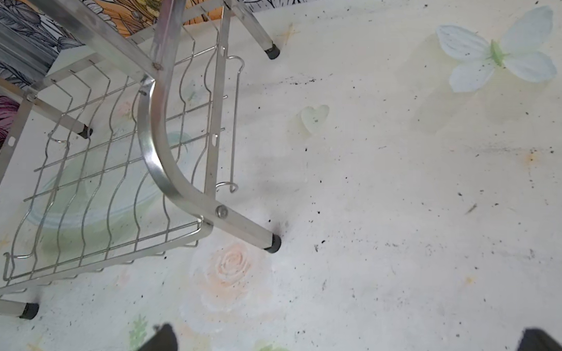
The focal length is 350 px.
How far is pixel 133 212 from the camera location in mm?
446

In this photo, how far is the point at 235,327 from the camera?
1.055 feet

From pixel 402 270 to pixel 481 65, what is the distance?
0.188 m

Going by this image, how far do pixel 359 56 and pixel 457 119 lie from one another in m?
0.134

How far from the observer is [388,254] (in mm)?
273

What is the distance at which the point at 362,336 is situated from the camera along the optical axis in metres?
0.262

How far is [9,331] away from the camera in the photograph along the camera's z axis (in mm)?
474

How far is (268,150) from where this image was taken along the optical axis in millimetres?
380

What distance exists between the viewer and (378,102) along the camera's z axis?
13.07 inches

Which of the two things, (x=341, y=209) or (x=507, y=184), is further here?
(x=341, y=209)

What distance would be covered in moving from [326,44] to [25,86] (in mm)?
667

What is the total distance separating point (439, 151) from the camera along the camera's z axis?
0.280 metres

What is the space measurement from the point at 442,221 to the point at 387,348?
0.096m

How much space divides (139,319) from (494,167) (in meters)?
0.353

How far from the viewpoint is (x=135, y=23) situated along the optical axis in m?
0.617

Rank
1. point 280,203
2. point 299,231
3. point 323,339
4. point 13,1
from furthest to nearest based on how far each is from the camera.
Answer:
1. point 13,1
2. point 280,203
3. point 299,231
4. point 323,339

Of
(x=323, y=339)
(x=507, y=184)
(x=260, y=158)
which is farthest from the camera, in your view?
(x=260, y=158)

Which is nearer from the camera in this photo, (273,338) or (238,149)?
(273,338)

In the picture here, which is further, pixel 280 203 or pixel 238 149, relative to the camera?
pixel 238 149

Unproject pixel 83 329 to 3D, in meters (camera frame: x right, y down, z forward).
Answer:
(-0.195, 0.145, 0.414)

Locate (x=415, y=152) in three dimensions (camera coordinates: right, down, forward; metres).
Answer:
(0.120, -0.019, 0.291)

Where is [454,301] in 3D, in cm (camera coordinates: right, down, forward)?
(12.4, 8.5, 23.6)

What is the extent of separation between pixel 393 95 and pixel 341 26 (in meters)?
0.125
